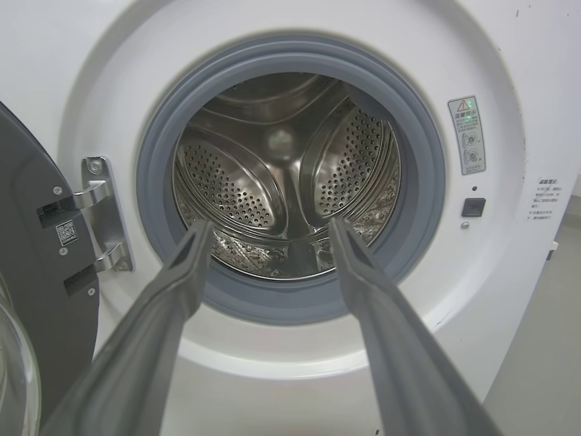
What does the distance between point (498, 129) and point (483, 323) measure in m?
0.248

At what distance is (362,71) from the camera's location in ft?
0.904

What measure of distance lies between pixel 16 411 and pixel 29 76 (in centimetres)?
28.0

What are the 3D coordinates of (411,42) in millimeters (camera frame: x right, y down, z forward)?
(111, -161, 268)

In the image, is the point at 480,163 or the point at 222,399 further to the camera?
the point at 222,399

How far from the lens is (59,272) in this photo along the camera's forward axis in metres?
0.267

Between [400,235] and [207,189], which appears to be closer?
[400,235]

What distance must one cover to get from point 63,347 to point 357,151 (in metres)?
0.646

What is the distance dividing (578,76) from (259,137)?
0.534 metres

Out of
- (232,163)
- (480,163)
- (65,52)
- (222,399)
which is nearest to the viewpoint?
(65,52)

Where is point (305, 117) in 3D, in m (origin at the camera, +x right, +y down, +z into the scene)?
(0.034, -0.225, 0.666)

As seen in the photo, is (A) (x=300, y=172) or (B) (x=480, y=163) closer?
(B) (x=480, y=163)

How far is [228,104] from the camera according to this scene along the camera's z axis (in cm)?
63.5

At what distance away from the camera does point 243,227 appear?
777 millimetres

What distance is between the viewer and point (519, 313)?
1.284ft

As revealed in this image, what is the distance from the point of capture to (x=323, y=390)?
441 mm

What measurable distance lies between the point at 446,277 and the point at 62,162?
1.513ft

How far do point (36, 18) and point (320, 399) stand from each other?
56.0 cm

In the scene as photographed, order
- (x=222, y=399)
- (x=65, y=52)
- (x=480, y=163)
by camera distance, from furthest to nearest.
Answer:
(x=222, y=399), (x=480, y=163), (x=65, y=52)

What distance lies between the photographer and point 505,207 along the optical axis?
33.4cm

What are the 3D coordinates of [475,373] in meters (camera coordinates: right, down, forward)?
(0.268, 0.226, 0.439)

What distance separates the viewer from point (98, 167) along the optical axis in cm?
30.4

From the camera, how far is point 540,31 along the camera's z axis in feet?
0.828
